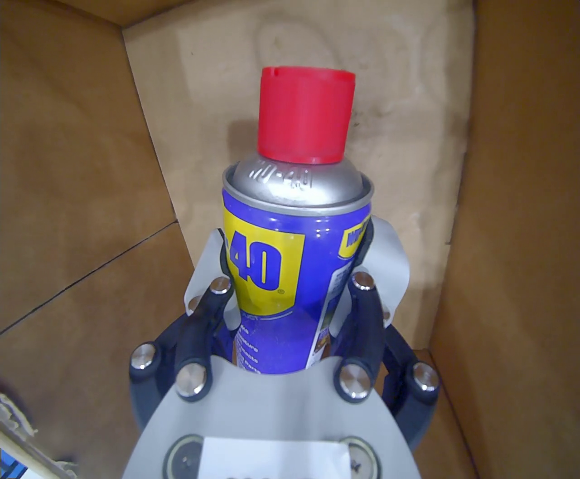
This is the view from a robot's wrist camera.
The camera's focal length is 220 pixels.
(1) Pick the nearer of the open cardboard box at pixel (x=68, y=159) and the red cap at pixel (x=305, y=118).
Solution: The red cap.
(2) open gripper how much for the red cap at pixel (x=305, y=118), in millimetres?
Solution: ~32 millimetres.
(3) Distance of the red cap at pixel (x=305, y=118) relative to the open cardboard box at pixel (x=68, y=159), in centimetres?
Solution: ~12.9 centimetres.
